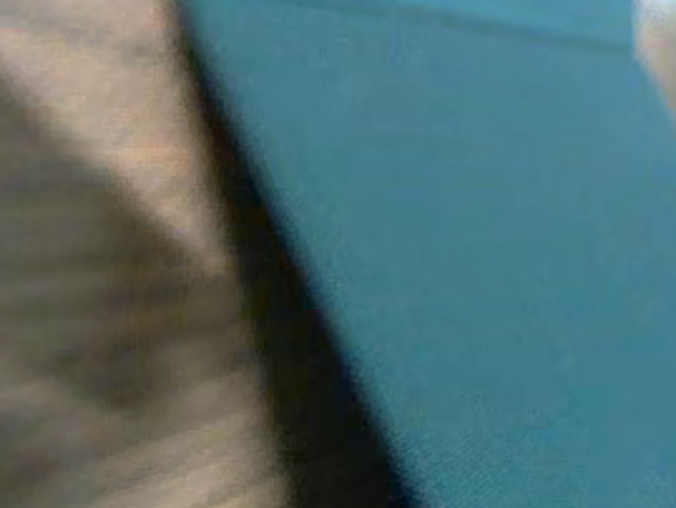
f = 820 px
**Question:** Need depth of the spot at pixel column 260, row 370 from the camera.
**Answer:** roughly 12.9 cm

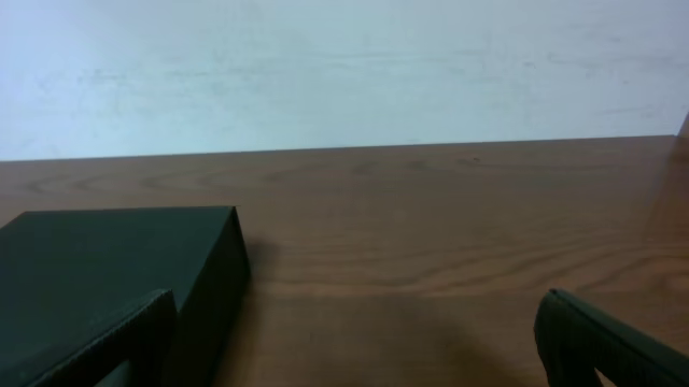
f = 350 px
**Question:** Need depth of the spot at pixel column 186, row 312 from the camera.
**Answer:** roughly 22.1 cm

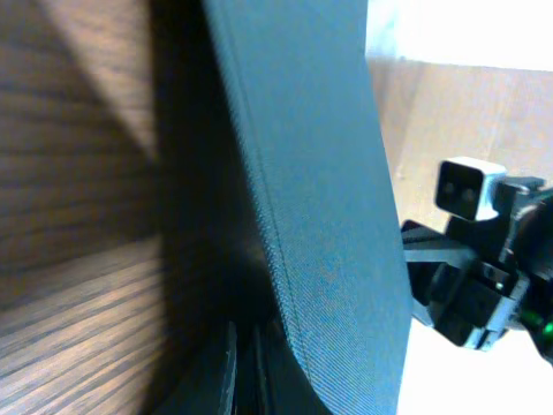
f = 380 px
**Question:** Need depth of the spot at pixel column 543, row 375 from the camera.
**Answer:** roughly 86.3 cm

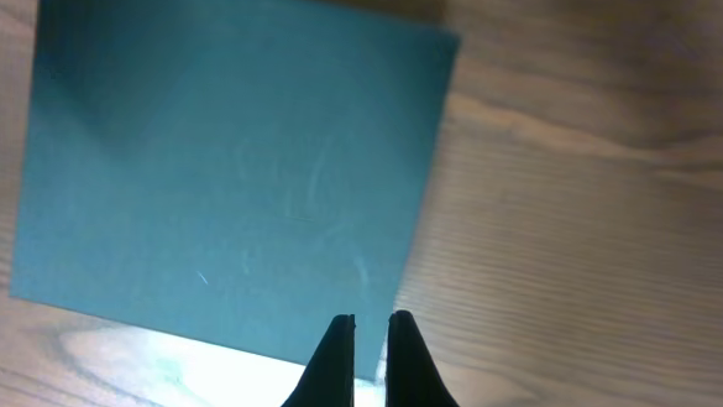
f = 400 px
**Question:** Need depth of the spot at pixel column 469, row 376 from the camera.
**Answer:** roughly 30.3 cm

